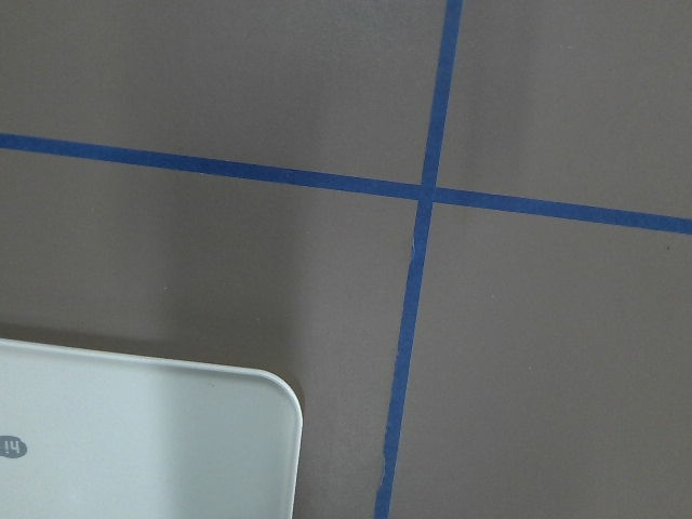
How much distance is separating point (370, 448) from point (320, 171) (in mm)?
193

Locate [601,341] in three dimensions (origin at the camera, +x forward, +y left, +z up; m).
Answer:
(0.339, -0.174, -0.057)

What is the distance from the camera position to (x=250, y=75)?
32.5 centimetres

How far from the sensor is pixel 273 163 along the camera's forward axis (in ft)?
1.083

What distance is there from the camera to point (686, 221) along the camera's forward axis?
33.1cm

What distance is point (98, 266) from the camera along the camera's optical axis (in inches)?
13.24

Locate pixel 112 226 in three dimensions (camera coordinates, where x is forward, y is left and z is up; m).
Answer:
(0.334, 0.156, 0.021)

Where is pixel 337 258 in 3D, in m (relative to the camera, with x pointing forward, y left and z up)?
(0.335, 0.006, -0.001)

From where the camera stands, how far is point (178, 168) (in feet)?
1.081

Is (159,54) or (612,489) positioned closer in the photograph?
(159,54)

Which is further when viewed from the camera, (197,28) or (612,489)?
(612,489)

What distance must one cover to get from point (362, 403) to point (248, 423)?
80mm

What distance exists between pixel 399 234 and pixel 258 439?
0.170 m

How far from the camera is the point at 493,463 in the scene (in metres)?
0.347

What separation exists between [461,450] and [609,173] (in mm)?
212

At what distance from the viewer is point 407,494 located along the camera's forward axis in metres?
0.349

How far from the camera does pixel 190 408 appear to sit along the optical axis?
341 mm

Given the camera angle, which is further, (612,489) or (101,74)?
(612,489)

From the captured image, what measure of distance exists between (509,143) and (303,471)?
26.4 cm

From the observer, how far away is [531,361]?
0.340 meters

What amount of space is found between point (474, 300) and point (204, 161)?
0.662 feet
